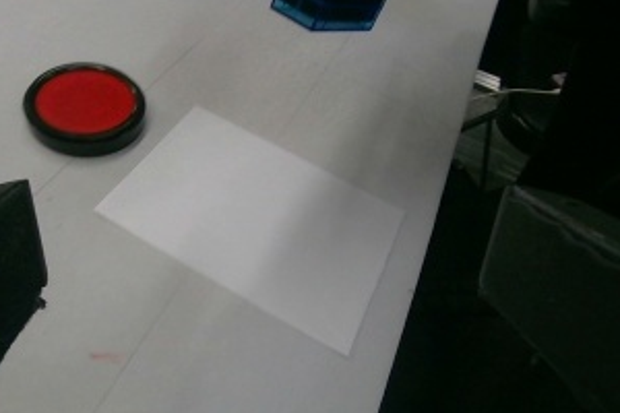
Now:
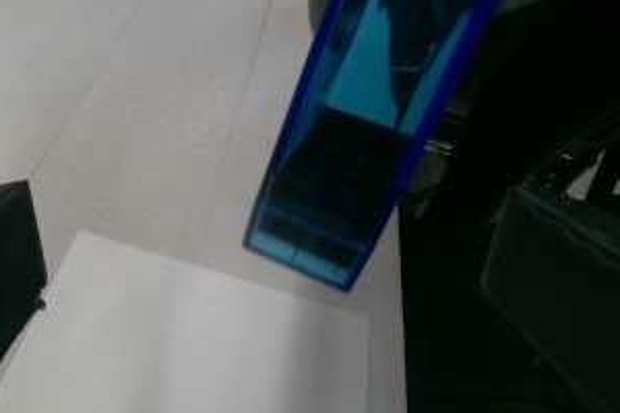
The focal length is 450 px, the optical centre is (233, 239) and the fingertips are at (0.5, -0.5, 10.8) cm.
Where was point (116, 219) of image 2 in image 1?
[223, 105]
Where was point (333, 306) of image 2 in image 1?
[366, 192]
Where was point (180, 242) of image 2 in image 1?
[266, 128]
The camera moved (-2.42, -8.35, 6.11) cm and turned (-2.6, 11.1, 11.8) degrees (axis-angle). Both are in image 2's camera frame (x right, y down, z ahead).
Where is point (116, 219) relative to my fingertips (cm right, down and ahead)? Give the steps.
Same point in image 1: (223, 105)
Lens distortion: small
With the camera's turn undone = (223, 105) rotated by (2.6, -11.1, -11.8) degrees = (103, 93)
Parallax in y = 93 - 219 = -126 px
Pixels from centre = 93 - 239 = -146 px
Depth = (focal length * move down - pixels from centre * move ahead) / parallax = (450 * (-8.35) - (-146) * 6.11) / (-126) = (-3757.5 - (-892.06)) / (-126) = -2865.44 / (-126) = 22.7 cm
Right of the camera = (x - centre x) * depth / focal length = (116 - 233) * 22.7 / 450 = -5.9 cm
Down from the camera = (y - centre y) * depth / focal length = (219 - 239) * 22.7 / 450 = -1.0 cm
From the fingertips = (right, down, depth) - fingertips = (-5.9, -1.0, 22.7) - (0.5, -0.5, 10.8) = (-6.4, -0.5, 11.9) cm
Between the fingers? no
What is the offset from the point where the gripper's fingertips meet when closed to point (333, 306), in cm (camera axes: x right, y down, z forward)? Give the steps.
Same point in image 1: (366, 192)
Lens distortion: small
With the camera's turn undone = (366, 192) rotated by (2.6, -11.1, -11.8) degrees = (262, 157)
Parallax in y = 157 - 306 = -149 px
Pixels from centre = 157 - 239 = -82 px
Depth = (focal length * move down - pixels from centre * move ahead) / parallax = (450 * (-8.35) - (-82) * 6.11) / (-149) = (-3757.5 - (-501.02)) / (-149) = -3256.48 / (-149) = 21.9 cm
Right of the camera = (x - centre x) * depth / focal length = (333 - 233) * 21.9 / 450 = 4.9 cm
Down from the camera = (y - centre y) * depth / focal length = (306 - 239) * 21.9 / 450 = 3.3 cm
From the fingertips = (right, down, depth) - fingertips = (4.9, 3.3, 21.9) - (0.5, -0.5, 10.8) = (4.4, 3.8, 11.1) cm
Between the fingers? no
